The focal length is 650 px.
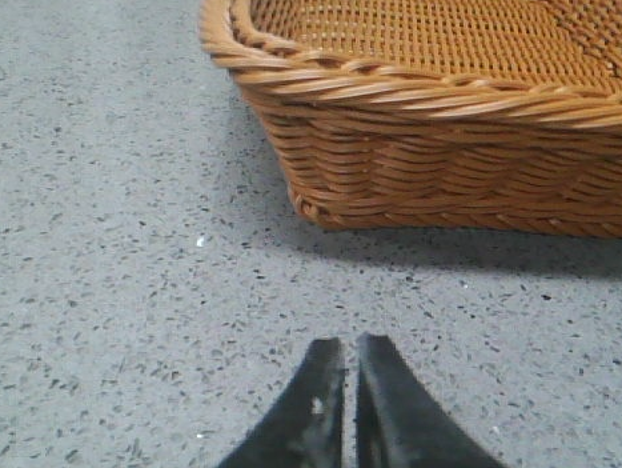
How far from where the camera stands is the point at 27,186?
0.22m

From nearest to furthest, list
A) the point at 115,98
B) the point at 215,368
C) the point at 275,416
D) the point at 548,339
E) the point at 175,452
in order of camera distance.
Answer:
1. the point at 275,416
2. the point at 175,452
3. the point at 215,368
4. the point at 548,339
5. the point at 115,98

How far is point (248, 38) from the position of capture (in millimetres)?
173

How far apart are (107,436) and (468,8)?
0.35 meters

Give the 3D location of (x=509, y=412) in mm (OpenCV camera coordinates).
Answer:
(51, 46, 168)

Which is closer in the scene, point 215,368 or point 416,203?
point 215,368

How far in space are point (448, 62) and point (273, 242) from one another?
17.1 centimetres

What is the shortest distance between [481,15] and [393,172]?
249 millimetres

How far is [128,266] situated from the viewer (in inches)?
7.77

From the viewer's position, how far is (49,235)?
0.20 metres

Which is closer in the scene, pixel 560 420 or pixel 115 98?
pixel 560 420

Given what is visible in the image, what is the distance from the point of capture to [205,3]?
197 mm

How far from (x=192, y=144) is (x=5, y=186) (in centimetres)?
6.7

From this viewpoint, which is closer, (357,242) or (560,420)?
(560,420)

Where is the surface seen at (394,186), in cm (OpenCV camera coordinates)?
(2.6, -1.5, 20.1)

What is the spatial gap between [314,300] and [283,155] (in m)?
0.04

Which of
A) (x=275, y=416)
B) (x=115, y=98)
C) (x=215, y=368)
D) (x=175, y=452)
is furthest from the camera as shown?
(x=115, y=98)

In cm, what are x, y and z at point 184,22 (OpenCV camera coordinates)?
(-6.9, -11.5, 36.4)

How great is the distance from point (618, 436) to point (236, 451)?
0.13 meters

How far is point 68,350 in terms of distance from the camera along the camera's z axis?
170 millimetres

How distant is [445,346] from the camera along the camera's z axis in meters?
0.18

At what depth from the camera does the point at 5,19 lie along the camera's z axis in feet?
1.10

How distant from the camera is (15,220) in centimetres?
20.9
